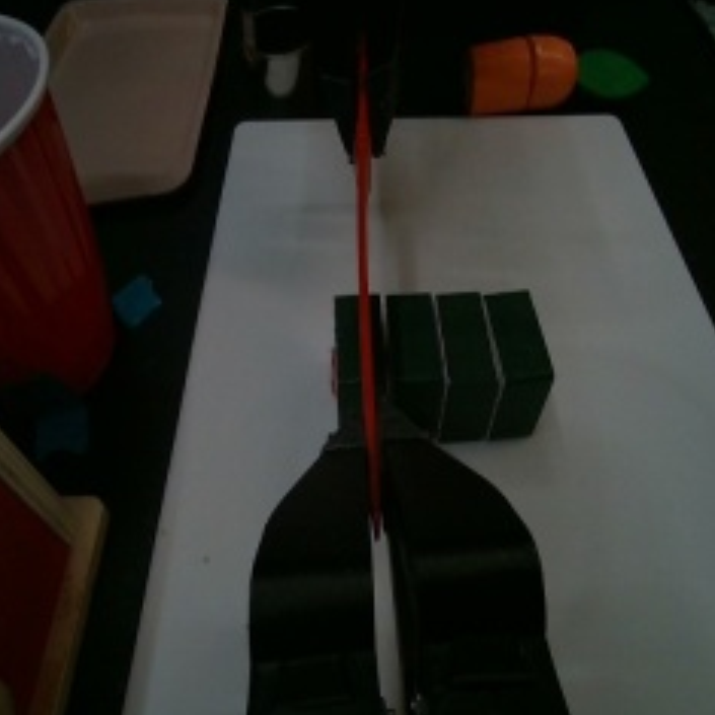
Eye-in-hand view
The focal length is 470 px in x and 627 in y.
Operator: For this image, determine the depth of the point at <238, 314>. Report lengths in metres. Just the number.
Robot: 0.225
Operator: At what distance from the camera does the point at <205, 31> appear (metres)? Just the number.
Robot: 0.353
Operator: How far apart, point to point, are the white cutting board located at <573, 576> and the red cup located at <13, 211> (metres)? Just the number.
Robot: 0.210
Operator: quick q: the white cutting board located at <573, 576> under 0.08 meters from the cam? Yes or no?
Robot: no
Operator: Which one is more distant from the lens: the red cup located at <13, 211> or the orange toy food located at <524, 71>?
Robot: orange toy food
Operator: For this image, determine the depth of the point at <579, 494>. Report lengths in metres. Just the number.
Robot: 0.180
